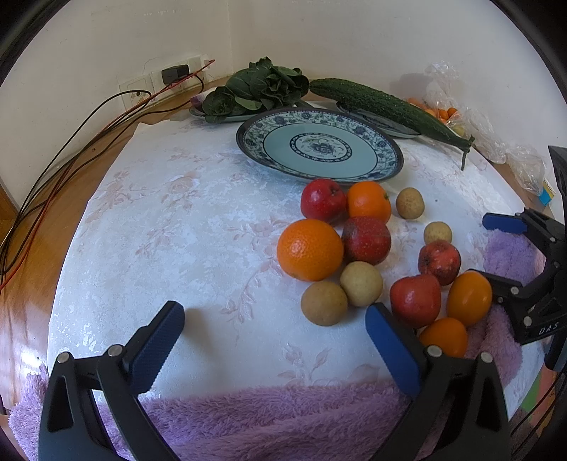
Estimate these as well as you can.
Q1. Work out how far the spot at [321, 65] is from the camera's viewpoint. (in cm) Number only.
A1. 45.3

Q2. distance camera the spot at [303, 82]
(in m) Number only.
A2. 0.251

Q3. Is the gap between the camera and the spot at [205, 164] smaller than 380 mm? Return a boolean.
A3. True

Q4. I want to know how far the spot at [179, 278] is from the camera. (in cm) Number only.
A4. 12.5

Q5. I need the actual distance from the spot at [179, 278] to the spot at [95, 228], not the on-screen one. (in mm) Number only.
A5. 117

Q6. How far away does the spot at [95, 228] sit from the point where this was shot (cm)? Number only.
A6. 15.2

